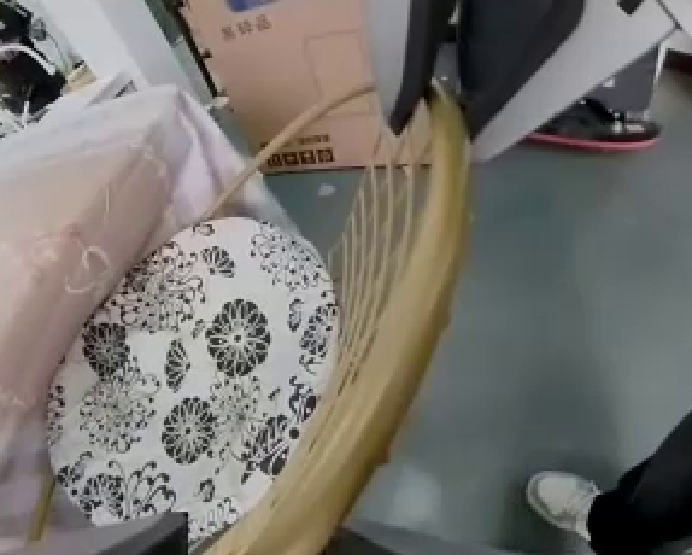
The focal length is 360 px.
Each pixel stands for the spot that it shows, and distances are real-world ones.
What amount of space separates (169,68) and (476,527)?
1745 mm

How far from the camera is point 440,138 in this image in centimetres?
13.4

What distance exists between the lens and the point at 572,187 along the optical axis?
1.098 m

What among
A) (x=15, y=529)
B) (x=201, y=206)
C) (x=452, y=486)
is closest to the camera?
(x=15, y=529)

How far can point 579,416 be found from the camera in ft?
2.371

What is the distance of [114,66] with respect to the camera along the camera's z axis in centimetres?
113.0

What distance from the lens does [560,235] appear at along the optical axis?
100.7cm

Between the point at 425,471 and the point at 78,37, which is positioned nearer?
the point at 425,471

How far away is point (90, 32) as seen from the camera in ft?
3.299

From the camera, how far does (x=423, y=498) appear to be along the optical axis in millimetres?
670

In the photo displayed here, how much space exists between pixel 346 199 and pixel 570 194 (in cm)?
68.6

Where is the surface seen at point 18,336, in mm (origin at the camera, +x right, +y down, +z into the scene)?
(-296, 45, 243)

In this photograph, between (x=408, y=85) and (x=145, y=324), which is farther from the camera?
(x=145, y=324)

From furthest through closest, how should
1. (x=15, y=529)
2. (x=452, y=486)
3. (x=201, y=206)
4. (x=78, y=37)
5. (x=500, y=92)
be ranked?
(x=78, y=37) > (x=452, y=486) > (x=201, y=206) > (x=15, y=529) > (x=500, y=92)

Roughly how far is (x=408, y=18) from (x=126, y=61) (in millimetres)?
1454

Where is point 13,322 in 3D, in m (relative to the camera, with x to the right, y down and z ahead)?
(-0.300, 0.031, 0.243)

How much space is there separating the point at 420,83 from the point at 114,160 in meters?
0.357

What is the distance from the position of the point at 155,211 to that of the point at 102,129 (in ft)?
0.509

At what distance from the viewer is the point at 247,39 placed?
0.964 meters

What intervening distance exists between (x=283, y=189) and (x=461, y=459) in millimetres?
1018

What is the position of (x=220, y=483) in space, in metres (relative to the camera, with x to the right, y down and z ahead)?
(-0.090, 0.157, 0.236)

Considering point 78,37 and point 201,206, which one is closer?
point 201,206

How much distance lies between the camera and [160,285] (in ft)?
1.203
